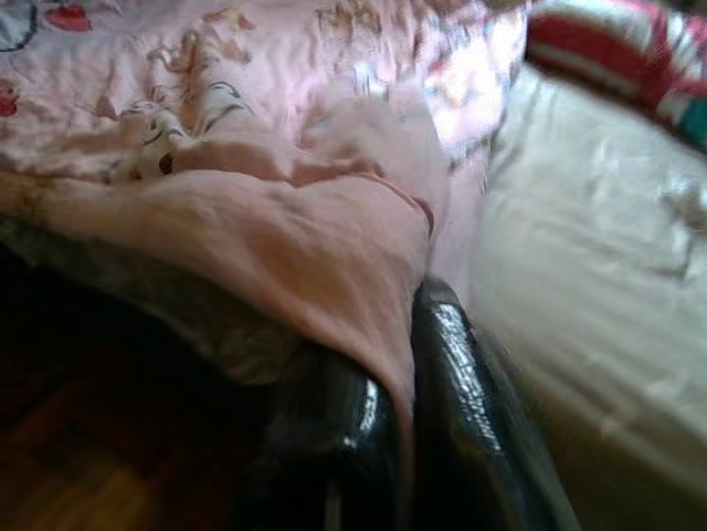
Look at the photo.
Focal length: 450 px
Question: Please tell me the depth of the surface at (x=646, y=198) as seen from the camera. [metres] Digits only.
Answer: 0.821

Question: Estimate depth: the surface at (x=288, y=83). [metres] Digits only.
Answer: 0.786

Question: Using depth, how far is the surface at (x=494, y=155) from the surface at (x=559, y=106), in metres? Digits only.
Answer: 0.371

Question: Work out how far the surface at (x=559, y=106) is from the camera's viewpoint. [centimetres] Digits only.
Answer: 103.9

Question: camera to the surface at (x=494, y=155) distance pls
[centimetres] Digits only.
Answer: 80.7

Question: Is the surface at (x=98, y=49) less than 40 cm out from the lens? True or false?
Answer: false

